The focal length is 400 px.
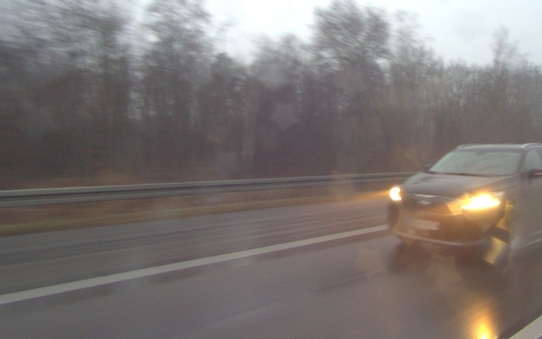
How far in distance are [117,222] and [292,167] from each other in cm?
1201

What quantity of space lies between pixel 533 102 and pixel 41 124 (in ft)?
159

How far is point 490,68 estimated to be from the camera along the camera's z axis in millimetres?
44191

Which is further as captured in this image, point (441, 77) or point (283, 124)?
point (441, 77)

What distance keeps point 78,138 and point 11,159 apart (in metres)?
9.88

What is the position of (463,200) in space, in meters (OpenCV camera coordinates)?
(2.73, 0.43, 5.49)

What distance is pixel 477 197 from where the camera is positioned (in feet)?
17.8

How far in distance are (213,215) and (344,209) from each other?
11.4ft

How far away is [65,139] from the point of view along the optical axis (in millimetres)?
45739

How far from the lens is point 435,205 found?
585 cm

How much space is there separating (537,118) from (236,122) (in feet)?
106

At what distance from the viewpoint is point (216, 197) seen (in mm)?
21791

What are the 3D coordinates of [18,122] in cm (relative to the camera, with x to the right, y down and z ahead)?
(-2116, -384, 3467)

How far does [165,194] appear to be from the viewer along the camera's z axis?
32.0 ft

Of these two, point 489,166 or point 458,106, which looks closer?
point 489,166

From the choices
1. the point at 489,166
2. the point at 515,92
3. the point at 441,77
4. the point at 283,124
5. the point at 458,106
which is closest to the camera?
the point at 489,166

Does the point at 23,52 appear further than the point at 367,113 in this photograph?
No

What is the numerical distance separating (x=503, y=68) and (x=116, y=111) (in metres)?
43.7

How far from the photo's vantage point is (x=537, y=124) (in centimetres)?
4026

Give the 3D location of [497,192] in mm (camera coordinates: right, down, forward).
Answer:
(3122, 303, 5312)

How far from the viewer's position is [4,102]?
3316 centimetres

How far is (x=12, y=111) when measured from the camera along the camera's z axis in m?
33.9

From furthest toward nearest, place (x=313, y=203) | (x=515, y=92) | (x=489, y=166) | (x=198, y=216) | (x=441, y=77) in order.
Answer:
(x=441, y=77) > (x=515, y=92) > (x=313, y=203) > (x=198, y=216) > (x=489, y=166)
